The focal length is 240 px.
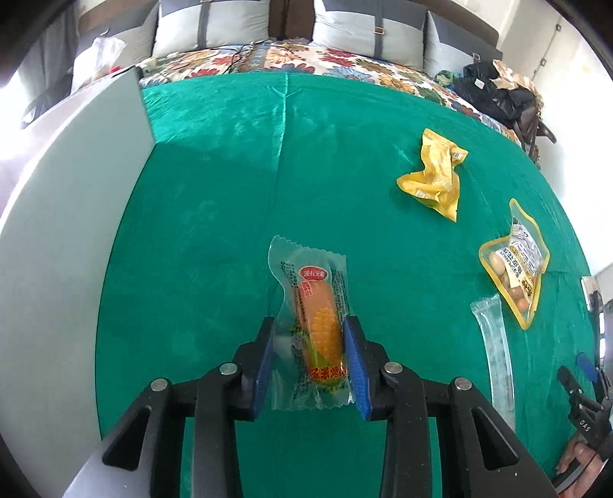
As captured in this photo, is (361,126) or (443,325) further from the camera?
(361,126)

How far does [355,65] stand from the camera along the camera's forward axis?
2.001 ft

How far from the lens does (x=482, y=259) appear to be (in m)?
0.167

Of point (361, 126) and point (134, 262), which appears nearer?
point (134, 262)

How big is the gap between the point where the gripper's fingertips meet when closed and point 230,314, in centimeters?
4.7

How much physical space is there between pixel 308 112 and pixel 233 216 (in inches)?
7.11

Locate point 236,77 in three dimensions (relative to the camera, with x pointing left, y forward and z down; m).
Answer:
(0.121, 0.289, -0.309)

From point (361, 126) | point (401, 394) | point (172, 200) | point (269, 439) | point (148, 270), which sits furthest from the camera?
point (361, 126)

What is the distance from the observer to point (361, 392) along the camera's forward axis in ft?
0.238

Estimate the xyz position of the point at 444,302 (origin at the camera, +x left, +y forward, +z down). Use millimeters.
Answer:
(-102, 156, 29)

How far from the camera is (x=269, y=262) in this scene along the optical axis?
0.461ft

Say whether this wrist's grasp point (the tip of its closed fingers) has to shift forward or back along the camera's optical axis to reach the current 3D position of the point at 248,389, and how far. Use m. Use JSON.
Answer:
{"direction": "back", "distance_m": 0.062}

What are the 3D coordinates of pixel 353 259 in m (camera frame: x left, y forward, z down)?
(-0.030, 0.161, -0.003)

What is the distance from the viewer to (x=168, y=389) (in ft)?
0.200

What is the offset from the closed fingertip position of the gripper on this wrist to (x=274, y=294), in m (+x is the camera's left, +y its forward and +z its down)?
(0.021, 0.013, -0.016)

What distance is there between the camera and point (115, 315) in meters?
0.118

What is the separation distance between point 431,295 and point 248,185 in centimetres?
16.6

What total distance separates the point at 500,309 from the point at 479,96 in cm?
117.4

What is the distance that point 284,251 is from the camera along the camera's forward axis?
146 millimetres

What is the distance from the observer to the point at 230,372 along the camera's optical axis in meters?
0.073

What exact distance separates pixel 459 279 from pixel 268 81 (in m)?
0.371

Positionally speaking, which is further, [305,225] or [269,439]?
[305,225]

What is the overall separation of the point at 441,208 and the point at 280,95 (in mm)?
255

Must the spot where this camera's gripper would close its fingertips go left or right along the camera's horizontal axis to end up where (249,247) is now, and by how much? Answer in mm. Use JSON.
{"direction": "left", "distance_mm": 40}

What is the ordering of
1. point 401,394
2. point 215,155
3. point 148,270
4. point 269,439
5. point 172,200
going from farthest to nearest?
point 215,155 > point 172,200 > point 148,270 > point 269,439 > point 401,394

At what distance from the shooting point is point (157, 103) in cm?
24.0

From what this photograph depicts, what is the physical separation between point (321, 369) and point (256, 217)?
11.2 cm
